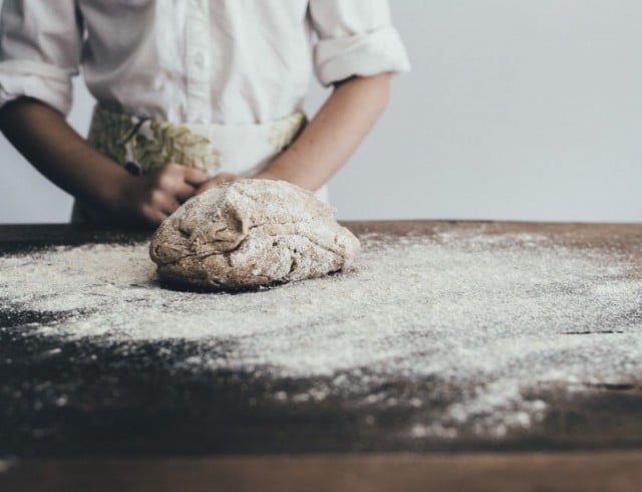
From the camera, how far is the unbaked bread dough? (in meters) Digits only.
1.36

Give the depth of the point at 296,365 relative to the camera. (in meters) Digits only.
1.12

camera to the point at 275,32 longer than camera to the point at 564,348? Write 1 for yes and 0 for no.
1

For the apron @ 186,148 and the point at 189,338, whose distance to the camera is larger?
apron @ 186,148

